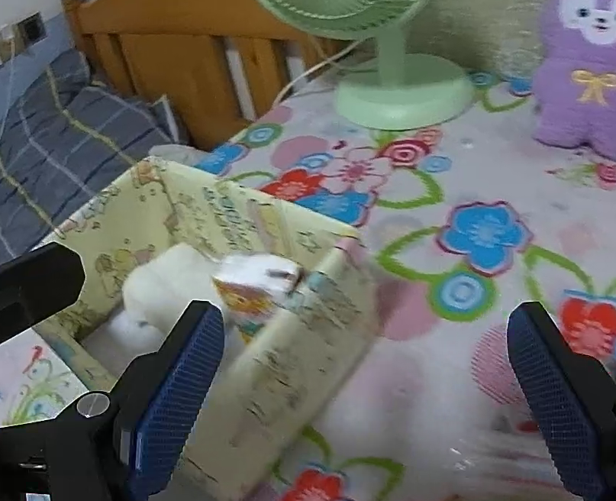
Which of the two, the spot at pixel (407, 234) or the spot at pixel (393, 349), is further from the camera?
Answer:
spot at pixel (407, 234)
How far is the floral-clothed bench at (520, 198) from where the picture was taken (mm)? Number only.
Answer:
375
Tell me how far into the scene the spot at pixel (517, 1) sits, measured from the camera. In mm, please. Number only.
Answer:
462
